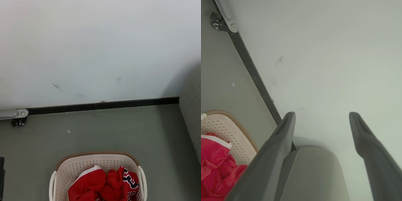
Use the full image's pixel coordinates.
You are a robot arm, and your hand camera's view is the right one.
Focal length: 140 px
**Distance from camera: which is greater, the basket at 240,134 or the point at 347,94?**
the point at 347,94

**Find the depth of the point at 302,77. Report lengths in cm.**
60.3 cm

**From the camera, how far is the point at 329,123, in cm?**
70.5 cm

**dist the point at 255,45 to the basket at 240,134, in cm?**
36.4 cm

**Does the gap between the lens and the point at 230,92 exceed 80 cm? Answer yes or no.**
no

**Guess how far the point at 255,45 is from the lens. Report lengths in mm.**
585 mm

